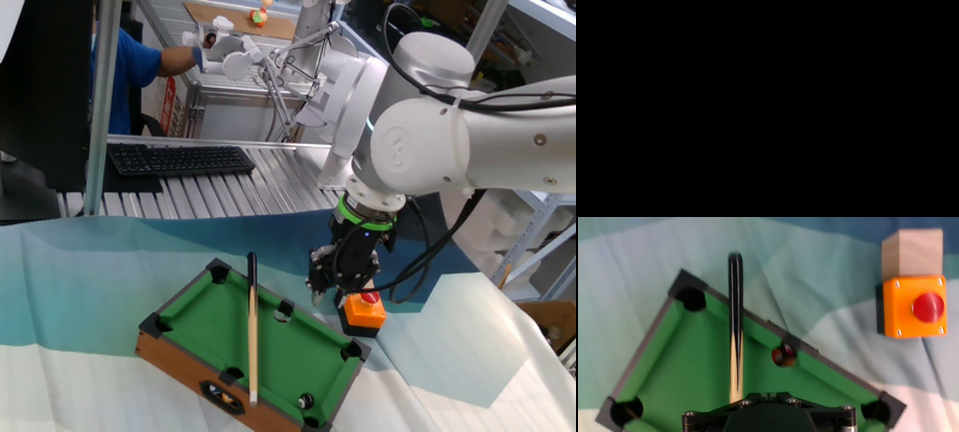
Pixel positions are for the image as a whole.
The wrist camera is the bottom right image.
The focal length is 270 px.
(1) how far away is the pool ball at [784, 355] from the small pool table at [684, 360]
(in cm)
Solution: The estimated distance from the pool ball at [784, 355] to the small pool table at [684, 360] is 14.4 cm.
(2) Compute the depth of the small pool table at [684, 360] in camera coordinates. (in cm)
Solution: Seen from the camera, the small pool table at [684, 360] lies at a depth of 37.7 cm.
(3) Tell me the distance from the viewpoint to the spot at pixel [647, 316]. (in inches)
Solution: The estimated depth of the spot at pixel [647, 316] from the camera is 16.9 in.
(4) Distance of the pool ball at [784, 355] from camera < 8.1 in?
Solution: No
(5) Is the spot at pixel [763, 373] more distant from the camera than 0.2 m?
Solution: Yes
